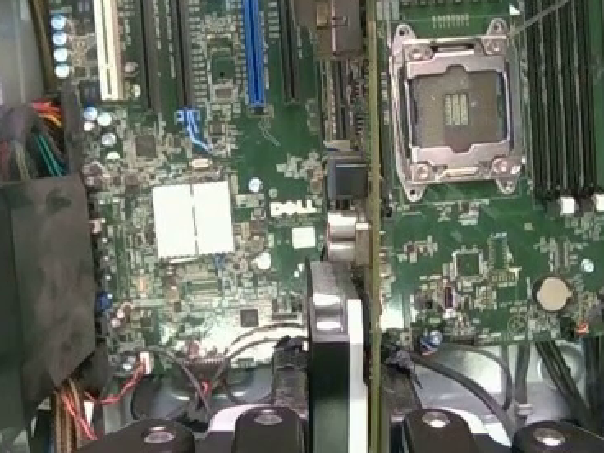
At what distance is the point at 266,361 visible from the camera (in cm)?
39.6

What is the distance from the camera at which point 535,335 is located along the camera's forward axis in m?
0.399

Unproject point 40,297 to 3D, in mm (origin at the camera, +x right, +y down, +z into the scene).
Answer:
(-117, 31, 292)

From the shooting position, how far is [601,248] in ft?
1.287

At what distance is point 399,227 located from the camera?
387 millimetres

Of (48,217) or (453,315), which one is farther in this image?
(453,315)

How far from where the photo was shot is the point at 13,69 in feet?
1.101

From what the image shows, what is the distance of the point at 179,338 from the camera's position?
1.290 feet

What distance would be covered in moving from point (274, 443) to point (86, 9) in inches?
13.01

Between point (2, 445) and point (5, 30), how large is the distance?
0.202 meters

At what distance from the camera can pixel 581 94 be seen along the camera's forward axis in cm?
37.6

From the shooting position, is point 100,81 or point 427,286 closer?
point 100,81

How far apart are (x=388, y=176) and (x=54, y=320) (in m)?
0.197

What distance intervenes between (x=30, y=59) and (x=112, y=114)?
53 millimetres

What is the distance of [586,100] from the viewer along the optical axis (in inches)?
14.83

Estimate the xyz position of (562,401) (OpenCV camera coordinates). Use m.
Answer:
(0.167, 0.112, 0.422)

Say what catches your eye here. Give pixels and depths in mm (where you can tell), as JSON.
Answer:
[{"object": "green motherboard", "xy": [214, 115], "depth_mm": 375}, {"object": "silver processor socket", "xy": [458, 99], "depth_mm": 375}, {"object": "gpu", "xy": [340, 335]}]

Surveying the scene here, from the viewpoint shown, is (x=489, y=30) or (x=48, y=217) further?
(x=489, y=30)
